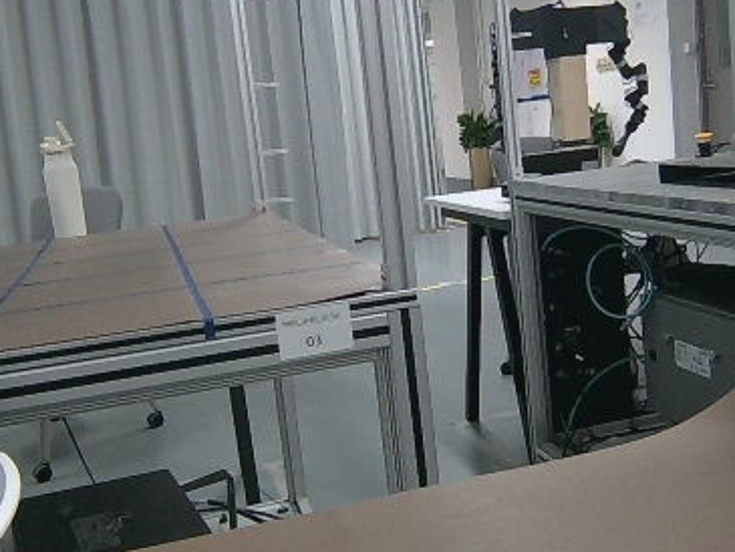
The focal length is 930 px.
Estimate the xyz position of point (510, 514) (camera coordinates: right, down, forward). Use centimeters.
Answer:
(5.7, 9.5, 37.2)

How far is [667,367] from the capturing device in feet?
7.255

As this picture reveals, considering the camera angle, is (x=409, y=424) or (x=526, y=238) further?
(x=526, y=238)

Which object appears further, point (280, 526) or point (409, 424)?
point (409, 424)

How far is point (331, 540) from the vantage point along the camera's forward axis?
0.371 meters

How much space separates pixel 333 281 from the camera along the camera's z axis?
3.719ft

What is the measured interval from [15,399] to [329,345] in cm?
31.8

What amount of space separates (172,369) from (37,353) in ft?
0.431

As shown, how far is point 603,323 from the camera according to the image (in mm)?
2453

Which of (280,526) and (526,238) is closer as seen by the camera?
(280,526)

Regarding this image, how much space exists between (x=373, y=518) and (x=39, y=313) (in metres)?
0.860

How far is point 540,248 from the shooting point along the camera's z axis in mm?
2354

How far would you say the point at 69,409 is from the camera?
3.174ft

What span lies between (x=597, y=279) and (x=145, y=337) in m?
1.671

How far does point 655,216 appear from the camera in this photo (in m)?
1.665

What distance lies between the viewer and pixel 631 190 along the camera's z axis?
179.5 cm

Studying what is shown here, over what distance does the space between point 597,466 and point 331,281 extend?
74.8 cm

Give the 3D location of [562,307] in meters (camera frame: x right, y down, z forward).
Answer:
(0.509, 0.081, 2.413)

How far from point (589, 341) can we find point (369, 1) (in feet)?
5.395

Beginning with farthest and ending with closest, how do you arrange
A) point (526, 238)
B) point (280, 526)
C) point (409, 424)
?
point (526, 238)
point (409, 424)
point (280, 526)

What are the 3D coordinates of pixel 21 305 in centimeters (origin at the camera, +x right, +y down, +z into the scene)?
(-44.1, 3.7, 121.5)

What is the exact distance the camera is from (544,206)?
7.088 feet

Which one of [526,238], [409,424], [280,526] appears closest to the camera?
[280,526]
